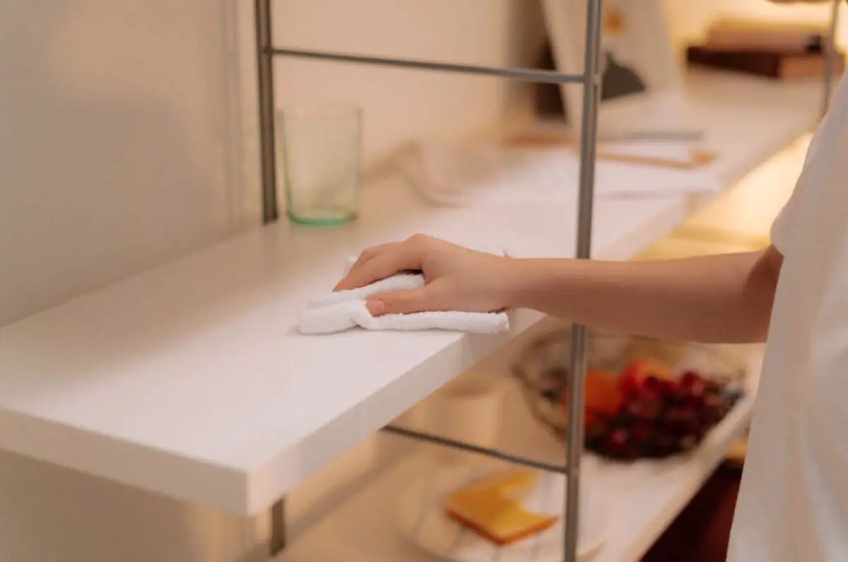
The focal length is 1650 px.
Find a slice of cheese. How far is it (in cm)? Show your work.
Pixel: (499, 508)
Edges: (448, 502), (558, 518)
Apparent size = sqrt((558 - 448)**2 + (518 - 502)**2) = 111 px
Actual size ~ 11.3 cm
Distance from the camera = focal length * actual size / apparent size = 1650 * 11.3 / 111 = 168.0 cm
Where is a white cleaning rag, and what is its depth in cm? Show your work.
Pixel: (359, 314)
Edges: (302, 311), (508, 317)
Apparent size = sqrt((508 - 302)**2 + (317 - 311)**2) = 206 px
Actual size ~ 16.0 cm
Distance from the camera = focal length * actual size / apparent size = 1650 * 16.0 / 206 = 128.2 cm
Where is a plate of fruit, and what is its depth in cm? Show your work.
Pixel: (634, 391)
Edges: (514, 375), (739, 398)
Apparent size = sqrt((739 - 514)**2 + (398 - 375)**2) = 226 px
Actual size ~ 25.8 cm
Distance from the camera = focal length * actual size / apparent size = 1650 * 25.8 / 226 = 188.4 cm
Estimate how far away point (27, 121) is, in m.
1.314
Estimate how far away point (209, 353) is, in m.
1.243
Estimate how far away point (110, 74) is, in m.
1.374
